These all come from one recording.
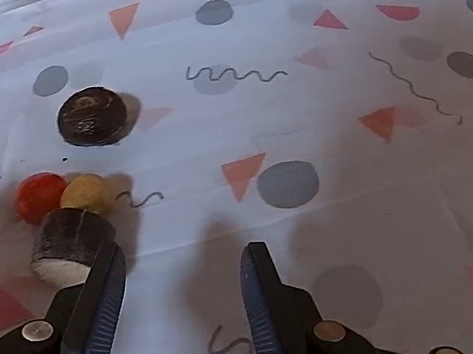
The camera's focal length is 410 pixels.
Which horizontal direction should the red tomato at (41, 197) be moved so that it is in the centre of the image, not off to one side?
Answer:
Right.
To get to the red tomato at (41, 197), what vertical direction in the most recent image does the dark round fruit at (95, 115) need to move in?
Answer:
Down.
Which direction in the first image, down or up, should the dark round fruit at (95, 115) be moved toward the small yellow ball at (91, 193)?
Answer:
Down.
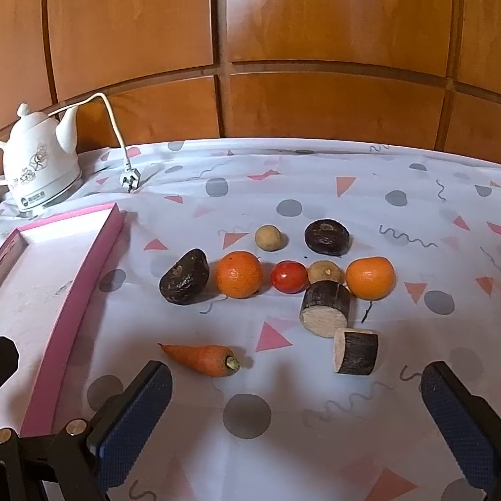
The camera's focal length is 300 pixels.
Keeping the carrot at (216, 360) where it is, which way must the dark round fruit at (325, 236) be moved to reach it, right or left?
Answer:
Left.
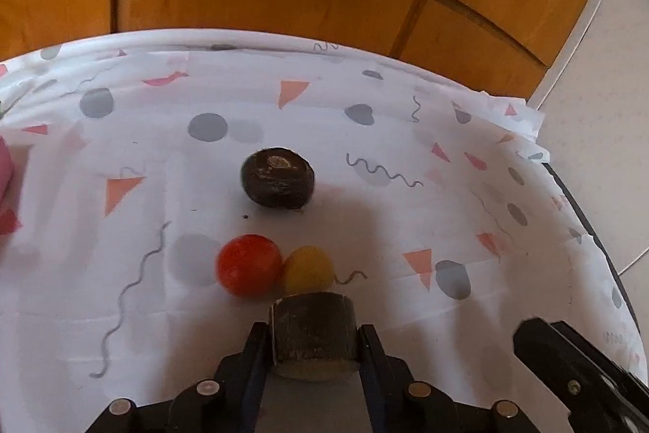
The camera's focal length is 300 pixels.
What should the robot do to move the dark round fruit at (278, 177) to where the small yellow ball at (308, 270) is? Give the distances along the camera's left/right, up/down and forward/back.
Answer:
0.017 meters to the right, 0.049 meters down and 0.029 meters back.
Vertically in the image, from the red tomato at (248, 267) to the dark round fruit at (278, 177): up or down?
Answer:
Up.
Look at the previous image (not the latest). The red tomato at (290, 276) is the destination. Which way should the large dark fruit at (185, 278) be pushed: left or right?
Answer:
Right.
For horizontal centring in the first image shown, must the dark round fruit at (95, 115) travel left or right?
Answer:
Right.
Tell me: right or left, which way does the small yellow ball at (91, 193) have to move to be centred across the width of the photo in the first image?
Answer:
Right.
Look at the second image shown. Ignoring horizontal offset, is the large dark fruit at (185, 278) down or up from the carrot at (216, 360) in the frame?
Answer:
Up.
